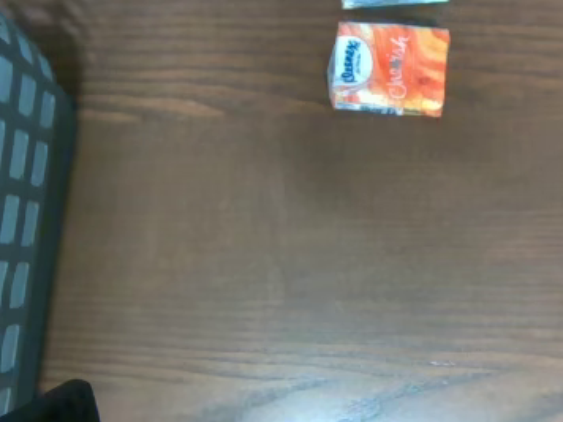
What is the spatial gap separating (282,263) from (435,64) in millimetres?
162

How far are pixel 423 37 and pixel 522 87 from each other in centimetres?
7.9

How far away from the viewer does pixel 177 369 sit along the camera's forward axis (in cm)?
34.5

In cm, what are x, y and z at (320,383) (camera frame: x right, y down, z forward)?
(2.5, 11.2, 32.9)

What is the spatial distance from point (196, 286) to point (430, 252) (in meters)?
0.158

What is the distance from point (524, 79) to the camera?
13.24 inches

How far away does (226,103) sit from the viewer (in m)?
0.367

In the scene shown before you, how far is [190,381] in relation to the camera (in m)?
0.343

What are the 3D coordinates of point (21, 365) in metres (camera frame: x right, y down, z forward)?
(-0.156, 0.094, 0.324)

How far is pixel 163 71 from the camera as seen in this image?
1.241 feet

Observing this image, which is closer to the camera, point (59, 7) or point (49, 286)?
point (49, 286)

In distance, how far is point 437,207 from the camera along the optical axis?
333 millimetres

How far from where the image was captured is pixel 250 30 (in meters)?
0.373

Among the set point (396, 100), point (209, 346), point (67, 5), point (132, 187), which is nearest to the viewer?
point (396, 100)

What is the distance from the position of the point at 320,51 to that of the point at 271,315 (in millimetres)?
185

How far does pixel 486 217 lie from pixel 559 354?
9.9cm

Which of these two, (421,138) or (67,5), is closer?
(421,138)

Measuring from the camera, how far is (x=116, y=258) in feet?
1.192

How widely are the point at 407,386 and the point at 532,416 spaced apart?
0.081 metres

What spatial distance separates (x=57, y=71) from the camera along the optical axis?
0.391 metres

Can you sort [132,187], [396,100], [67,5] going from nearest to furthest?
[396,100], [132,187], [67,5]

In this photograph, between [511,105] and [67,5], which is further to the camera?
[67,5]

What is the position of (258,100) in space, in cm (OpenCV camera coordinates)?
(-1.5, -7.7, 36.4)
